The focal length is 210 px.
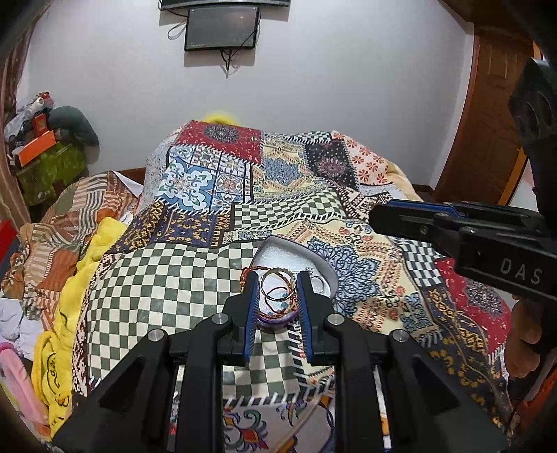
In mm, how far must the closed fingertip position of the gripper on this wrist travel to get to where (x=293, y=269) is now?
108

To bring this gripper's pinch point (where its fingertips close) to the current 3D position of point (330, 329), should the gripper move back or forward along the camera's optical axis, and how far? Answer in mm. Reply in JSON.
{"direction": "back", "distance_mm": 55}

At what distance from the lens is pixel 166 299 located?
198mm

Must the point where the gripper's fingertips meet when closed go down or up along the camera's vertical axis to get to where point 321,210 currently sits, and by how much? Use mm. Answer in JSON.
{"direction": "up", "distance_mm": 59}

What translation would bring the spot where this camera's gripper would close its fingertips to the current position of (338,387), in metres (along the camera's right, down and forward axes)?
(0.019, 0.016, -0.080)

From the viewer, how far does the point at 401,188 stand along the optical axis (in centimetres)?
58.2

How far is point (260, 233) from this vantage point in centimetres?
31.7

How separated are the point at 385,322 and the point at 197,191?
0.400m

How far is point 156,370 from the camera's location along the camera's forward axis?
1.92 inches

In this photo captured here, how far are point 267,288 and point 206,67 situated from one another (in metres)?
1.300

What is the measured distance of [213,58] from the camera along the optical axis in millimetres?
924

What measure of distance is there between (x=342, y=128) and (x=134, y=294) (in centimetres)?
154.7

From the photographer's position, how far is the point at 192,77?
971 millimetres

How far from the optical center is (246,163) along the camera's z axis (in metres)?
0.537

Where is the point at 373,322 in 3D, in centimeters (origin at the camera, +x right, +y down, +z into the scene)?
(9.6, 9.9, 18.6)

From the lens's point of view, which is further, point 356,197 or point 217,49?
point 217,49

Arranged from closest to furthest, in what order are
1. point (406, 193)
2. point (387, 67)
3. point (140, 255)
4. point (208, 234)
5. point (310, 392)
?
point (310, 392)
point (140, 255)
point (208, 234)
point (406, 193)
point (387, 67)

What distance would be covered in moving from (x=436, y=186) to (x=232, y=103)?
6.739 ft

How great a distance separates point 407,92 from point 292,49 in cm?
95.2

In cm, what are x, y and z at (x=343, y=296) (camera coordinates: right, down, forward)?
(7.8, 8.6, 24.0)

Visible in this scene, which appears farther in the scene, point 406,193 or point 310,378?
point 406,193

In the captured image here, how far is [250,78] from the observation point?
1.059 meters

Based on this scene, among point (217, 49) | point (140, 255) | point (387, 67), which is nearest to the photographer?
point (140, 255)

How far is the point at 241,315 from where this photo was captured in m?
0.085

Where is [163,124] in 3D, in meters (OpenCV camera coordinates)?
(-0.742, -0.642, 1.115)

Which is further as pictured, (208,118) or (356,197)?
(208,118)

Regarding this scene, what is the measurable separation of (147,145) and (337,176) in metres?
1.263
